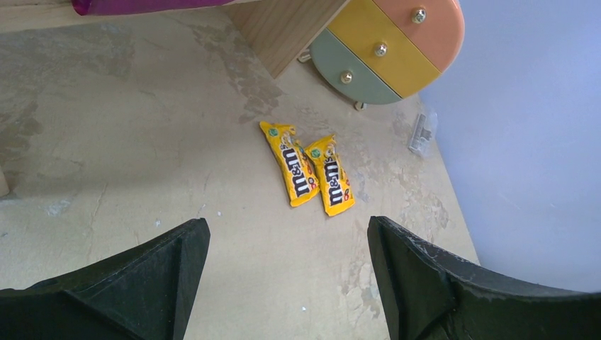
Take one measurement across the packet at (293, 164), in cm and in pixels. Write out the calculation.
Physical span ~ 12.4 cm
Edges: (277, 124), (307, 200)
Span in the image = sqrt((307 - 277)**2 + (200 - 124)**2) = 82 px
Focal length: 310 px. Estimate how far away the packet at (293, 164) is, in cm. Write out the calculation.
Distance from the camera = focal length * physical span / span in the image = 310 * 12.4 / 82 = 46.9 cm
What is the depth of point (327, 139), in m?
0.482
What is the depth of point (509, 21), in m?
0.695
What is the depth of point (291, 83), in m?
0.536
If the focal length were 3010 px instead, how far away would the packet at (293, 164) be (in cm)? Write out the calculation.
Distance from the camera = focal length * physical span / span in the image = 3010 * 12.4 / 82 = 455.2 cm
